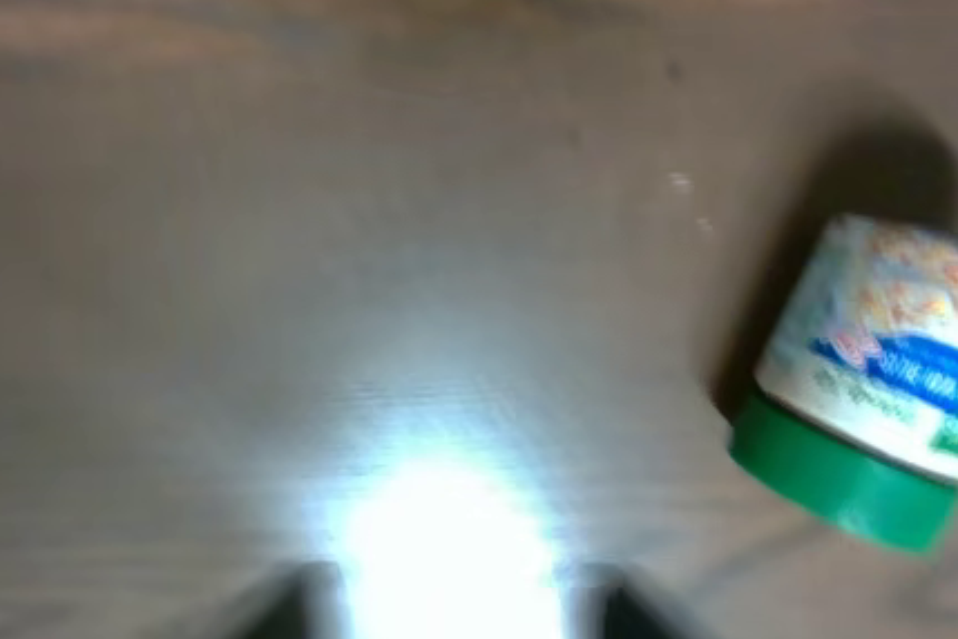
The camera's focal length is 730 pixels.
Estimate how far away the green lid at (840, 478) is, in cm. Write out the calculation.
Physical size ≈ 2.2 cm
Edge pixels: (822, 517), (856, 447)
Size in pixels = √((856 - 822)² + (517 - 447)²) = 78 px
Depth = focal length × physical size / size in pixels = 730 × 2.2 / 78 = 20.6 cm
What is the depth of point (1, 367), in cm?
24.1
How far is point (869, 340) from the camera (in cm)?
19.9
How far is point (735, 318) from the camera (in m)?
0.251
